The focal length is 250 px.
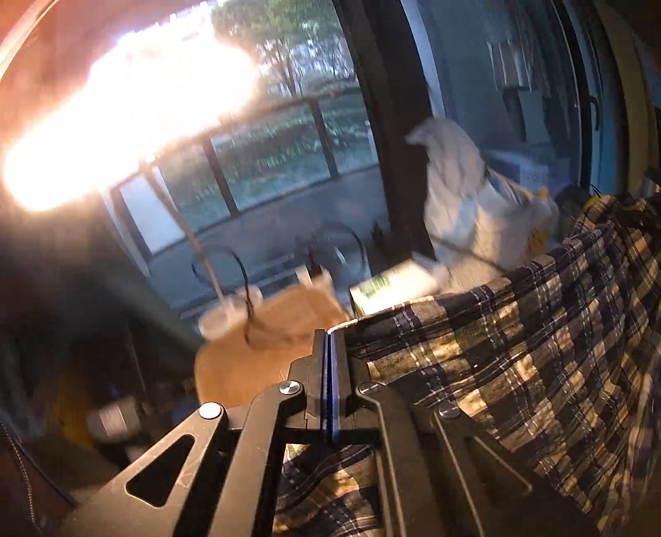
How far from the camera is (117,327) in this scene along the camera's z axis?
18.9 centimetres

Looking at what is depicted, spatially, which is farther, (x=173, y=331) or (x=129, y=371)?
(x=173, y=331)

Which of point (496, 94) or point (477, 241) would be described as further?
point (496, 94)

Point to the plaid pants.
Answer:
[516,364]

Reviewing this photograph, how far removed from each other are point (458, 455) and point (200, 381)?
0.24m

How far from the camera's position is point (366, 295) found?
0.20 metres

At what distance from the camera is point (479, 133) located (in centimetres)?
160.7

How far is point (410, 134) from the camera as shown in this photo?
0.27 m

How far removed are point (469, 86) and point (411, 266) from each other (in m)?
2.11

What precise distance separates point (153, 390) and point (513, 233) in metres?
0.42

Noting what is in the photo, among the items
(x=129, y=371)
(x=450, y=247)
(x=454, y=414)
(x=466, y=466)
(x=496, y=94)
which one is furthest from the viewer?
(x=496, y=94)

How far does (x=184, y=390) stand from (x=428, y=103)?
1.518 ft

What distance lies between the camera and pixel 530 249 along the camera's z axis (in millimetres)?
281

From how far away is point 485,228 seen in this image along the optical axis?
0.735ft

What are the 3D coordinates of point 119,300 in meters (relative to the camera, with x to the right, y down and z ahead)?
(-0.203, 0.026, 0.183)

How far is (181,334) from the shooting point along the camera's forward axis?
9.83 inches

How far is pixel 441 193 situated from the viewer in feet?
0.90

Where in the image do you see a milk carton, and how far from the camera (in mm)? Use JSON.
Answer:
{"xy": [388, 284], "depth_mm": 204}

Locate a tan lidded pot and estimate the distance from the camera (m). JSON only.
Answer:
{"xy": [264, 355], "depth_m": 0.218}

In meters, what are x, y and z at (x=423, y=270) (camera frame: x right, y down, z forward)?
(0.081, -0.003, 0.207)
